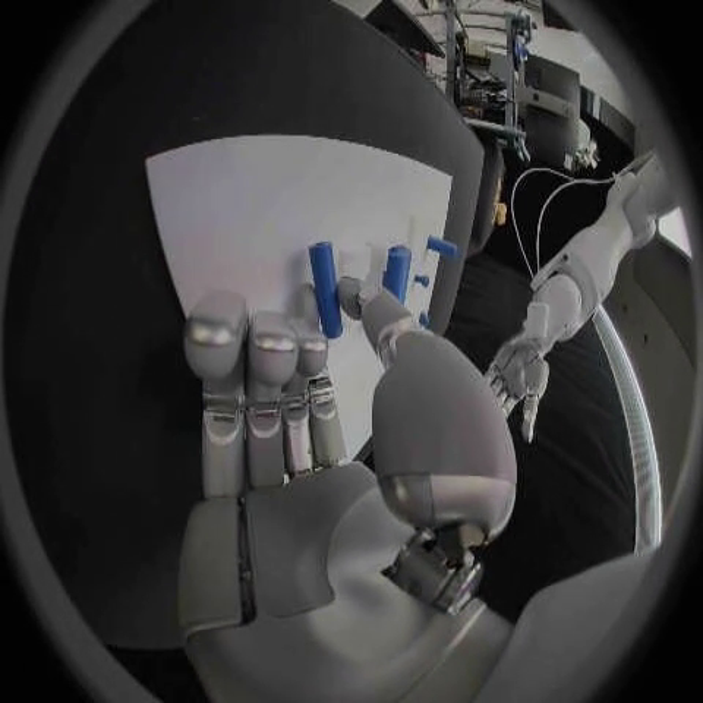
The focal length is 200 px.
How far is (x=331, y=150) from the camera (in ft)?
0.339

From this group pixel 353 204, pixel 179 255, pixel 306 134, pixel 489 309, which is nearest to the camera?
pixel 179 255

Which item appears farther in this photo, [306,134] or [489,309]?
[489,309]

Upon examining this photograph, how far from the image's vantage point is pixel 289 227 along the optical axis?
107 millimetres

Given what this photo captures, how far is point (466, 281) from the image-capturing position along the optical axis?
1677 mm

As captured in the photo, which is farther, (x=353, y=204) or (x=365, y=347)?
(x=365, y=347)

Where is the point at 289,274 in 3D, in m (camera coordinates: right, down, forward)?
(-0.037, -0.039, 0.121)

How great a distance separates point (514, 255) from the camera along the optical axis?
1.970m

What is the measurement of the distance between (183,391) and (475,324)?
1642 mm

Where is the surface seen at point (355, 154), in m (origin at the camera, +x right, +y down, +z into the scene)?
(0.007, -0.115, 0.117)

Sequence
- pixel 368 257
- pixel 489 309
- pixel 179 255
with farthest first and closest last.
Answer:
pixel 489 309, pixel 368 257, pixel 179 255

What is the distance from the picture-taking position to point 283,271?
0.116m

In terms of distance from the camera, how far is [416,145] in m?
0.167

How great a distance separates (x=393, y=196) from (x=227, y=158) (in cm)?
15.2

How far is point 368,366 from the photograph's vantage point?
262 mm

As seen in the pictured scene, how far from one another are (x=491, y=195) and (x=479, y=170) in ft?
2.783

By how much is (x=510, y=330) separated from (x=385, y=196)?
1.706 meters

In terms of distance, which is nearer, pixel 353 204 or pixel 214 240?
pixel 214 240

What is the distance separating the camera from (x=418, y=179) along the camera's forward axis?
18.7cm

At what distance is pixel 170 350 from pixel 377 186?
0.180m

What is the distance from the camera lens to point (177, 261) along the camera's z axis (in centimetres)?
6.8

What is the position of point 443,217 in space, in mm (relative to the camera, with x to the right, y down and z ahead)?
(167, -184, 285)

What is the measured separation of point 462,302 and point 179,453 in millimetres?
1796
